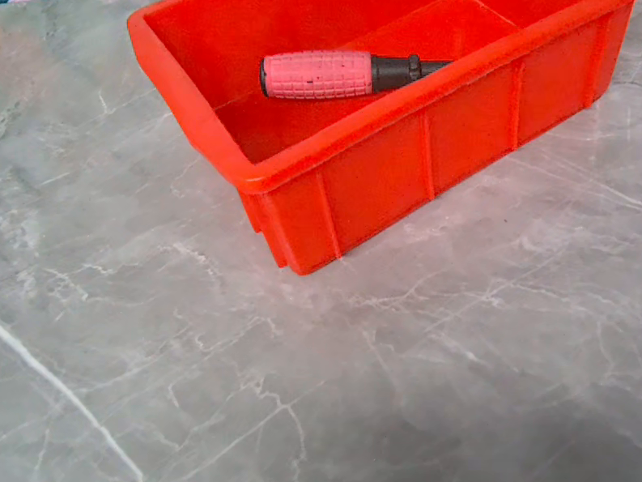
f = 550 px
> Farther one, point (411, 302) or point (638, 91)?
Point (638, 91).
> Depth reading at the bright red rectangular plastic bin at (387, 173)?
About 8.2 in.
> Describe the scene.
A bright red plastic bin sits on a grey marble-patterned surface with white veins. Inside it is a tool with a pinkish-red grip and a black collar. The rest of the surface is mostly empty.
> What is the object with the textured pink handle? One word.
Screwdriver
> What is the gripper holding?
No gripper is visible in the photo, and nothing is seen being held.
